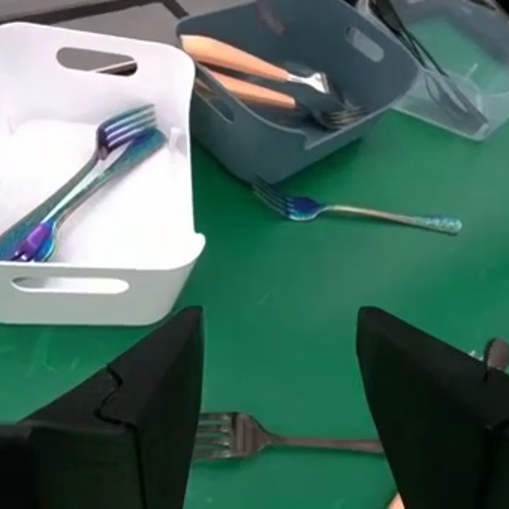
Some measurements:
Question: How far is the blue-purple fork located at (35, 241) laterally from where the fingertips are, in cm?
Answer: left 13.4 cm

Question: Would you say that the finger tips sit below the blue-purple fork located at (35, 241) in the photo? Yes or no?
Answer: yes

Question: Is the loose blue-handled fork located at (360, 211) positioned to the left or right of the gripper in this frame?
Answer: right

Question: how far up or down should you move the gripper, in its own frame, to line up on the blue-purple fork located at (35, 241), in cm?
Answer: down 4.4 cm

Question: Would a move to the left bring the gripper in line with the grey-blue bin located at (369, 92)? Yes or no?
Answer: no

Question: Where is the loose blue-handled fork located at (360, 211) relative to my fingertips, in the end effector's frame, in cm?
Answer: right 9.5 cm / down 6.1 cm / forward 30.7 cm

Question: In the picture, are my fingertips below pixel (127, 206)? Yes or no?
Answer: yes

